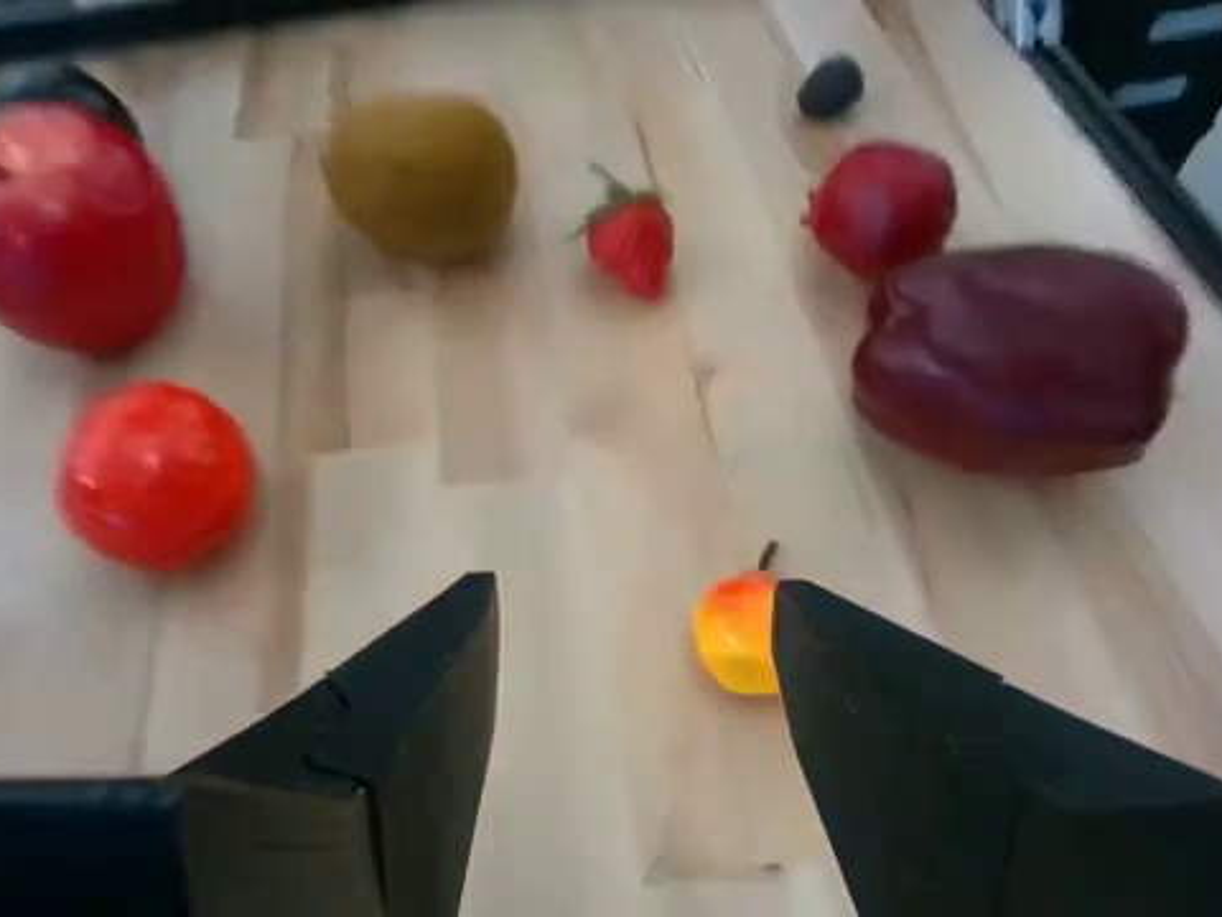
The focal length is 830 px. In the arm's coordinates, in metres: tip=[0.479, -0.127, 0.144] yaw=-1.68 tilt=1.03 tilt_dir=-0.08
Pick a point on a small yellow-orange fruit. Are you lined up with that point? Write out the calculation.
Small yellow-orange fruit: at (737, 632)
Going straight down, the gripper lands at: (629, 853)
Offset right in the picture ≈ 0.028 m
Offset up in the picture ≈ 0.043 m
Picture right, in the arm's axes = (cos(yaw), sin(yaw)) = (cos(-1.68), sin(-1.68)) = (-0.109, -0.994)
Picture up, in the arm's axes = (-sin(yaw), cos(yaw)) = (0.994, -0.109)
Move = offset right * picture right + offset up * picture up = 0.028 * (-0.109, -0.994) + 0.043 * (0.994, -0.109) = (0.040, -0.033) m
Goal = tip + move = (0.479, -0.127) + (0.040, -0.033) = (0.519, -0.160) m
Length of the move = sqrt(0.040^2 + (-0.033)^2) = 0.052 m
Lined up (within 0.02 m)? 0.052 >= 0.02, so no
